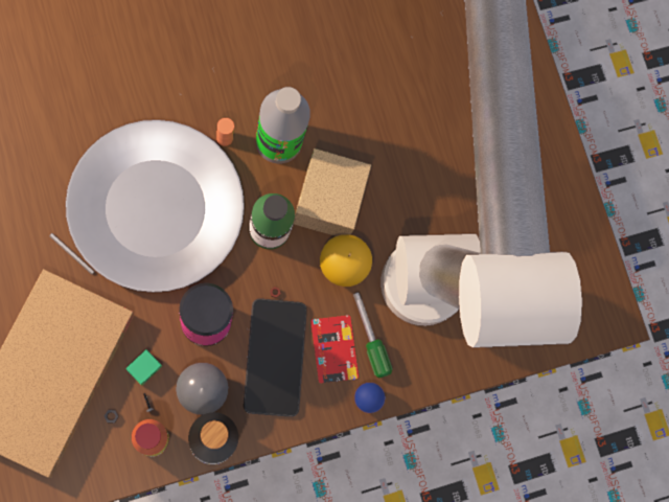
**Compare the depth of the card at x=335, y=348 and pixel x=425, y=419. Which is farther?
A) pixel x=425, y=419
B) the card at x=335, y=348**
A) pixel x=425, y=419

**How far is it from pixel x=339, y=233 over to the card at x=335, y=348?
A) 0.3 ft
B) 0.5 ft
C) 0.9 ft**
B) 0.5 ft

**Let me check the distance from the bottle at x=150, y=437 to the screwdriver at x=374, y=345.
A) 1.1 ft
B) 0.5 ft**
A) 1.1 ft

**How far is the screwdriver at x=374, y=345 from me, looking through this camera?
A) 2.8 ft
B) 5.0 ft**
B) 5.0 ft

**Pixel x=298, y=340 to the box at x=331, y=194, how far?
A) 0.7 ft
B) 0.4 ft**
A) 0.7 ft

